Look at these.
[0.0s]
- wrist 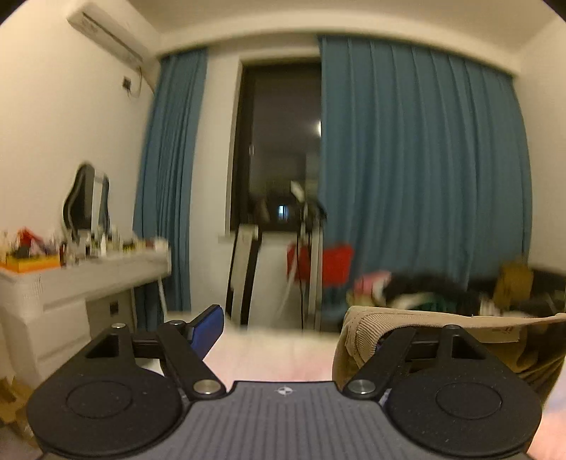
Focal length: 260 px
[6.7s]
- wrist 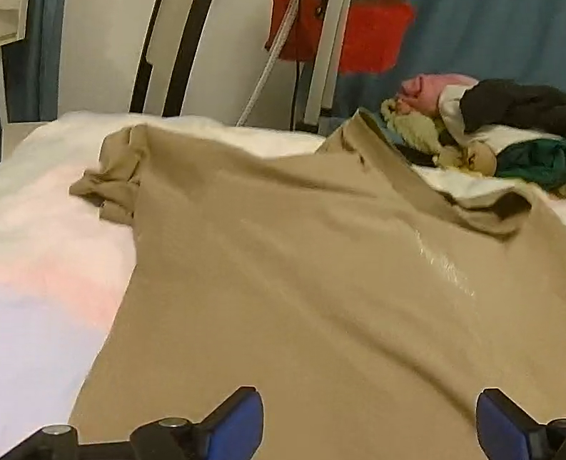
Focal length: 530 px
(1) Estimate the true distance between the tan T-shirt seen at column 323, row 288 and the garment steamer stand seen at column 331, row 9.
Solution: 90 cm
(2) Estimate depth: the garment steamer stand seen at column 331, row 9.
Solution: 110 cm
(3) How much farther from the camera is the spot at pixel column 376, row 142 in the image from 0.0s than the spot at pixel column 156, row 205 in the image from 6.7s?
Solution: 106 cm
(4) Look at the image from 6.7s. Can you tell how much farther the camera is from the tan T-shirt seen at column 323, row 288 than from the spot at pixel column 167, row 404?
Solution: 10 cm
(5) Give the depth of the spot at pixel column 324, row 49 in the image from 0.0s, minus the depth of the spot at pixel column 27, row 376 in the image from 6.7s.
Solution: 120 cm
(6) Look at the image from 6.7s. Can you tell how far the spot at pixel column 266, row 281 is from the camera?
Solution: 37 cm
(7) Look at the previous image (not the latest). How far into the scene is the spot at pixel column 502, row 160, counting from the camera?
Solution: 140 cm
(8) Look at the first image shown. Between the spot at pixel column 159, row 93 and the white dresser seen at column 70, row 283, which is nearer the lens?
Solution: the white dresser seen at column 70, row 283
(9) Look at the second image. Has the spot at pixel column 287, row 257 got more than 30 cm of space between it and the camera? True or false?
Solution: true
